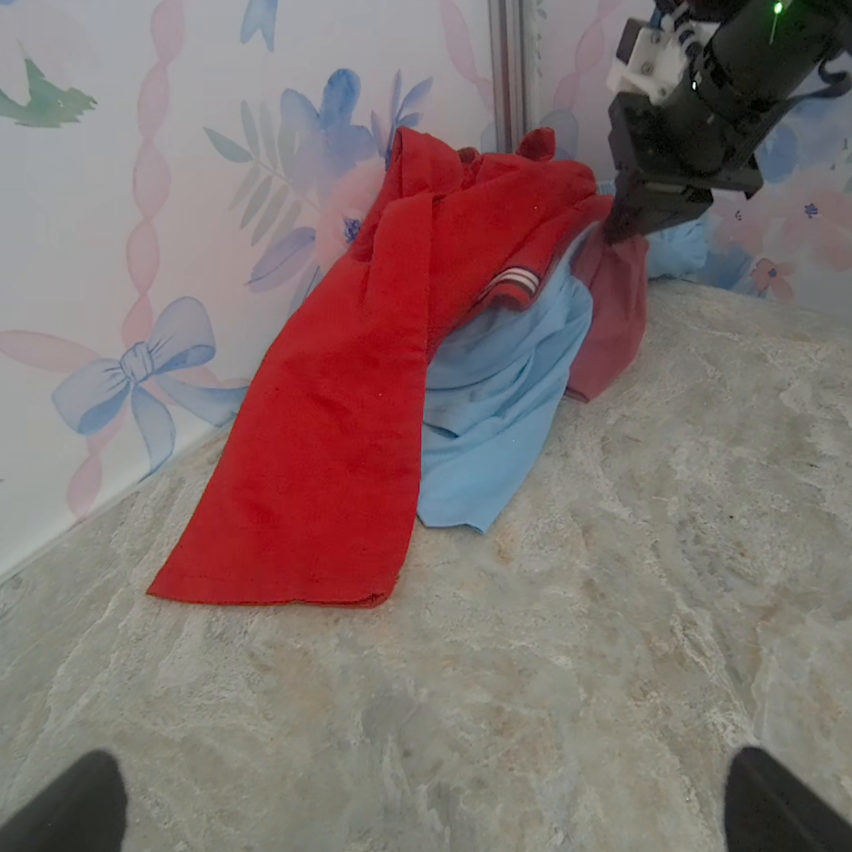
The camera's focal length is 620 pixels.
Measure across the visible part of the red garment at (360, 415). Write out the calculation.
Physical span ≈ 42.7 cm
Opposite edges: (254, 603), (509, 155)
Apparent span = √((509 − 254)² + (603 − 155)²) = 515 px
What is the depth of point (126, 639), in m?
0.411
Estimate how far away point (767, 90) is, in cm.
35.0
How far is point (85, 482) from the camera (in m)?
0.518
